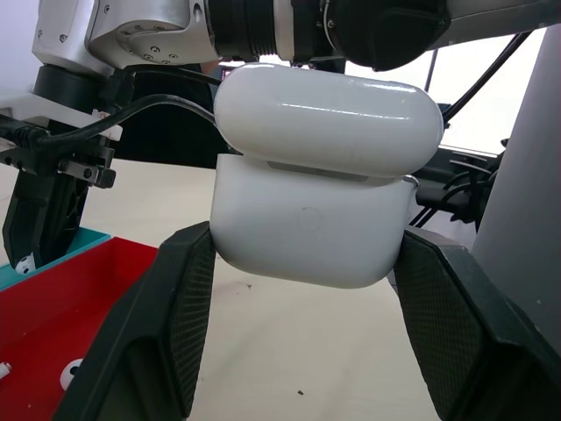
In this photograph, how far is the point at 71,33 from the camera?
0.691 feet

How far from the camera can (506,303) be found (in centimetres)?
6.1

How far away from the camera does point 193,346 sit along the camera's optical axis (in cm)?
7.3

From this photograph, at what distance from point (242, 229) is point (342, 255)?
0.03 m

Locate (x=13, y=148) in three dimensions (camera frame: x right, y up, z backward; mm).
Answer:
(-157, 38, -201)

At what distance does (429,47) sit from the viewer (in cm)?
21.0

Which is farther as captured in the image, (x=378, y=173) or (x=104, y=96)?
(x=104, y=96)

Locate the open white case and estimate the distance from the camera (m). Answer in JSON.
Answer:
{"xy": [321, 220], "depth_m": 0.085}

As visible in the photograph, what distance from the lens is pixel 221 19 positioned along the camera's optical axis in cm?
20.5

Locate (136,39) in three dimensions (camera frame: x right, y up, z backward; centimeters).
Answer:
(-9.0, 10.9, -21.4)

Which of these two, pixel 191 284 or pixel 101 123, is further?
pixel 101 123

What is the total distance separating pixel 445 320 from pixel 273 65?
0.214ft

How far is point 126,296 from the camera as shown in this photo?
65 mm

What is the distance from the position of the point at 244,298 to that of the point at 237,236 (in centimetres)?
22.6

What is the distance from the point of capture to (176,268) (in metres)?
0.07

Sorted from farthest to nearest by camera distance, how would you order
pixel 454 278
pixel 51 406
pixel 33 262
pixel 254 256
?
pixel 33 262 → pixel 51 406 → pixel 254 256 → pixel 454 278

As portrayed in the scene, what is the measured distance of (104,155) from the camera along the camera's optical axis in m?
0.24

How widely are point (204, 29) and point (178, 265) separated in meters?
0.19
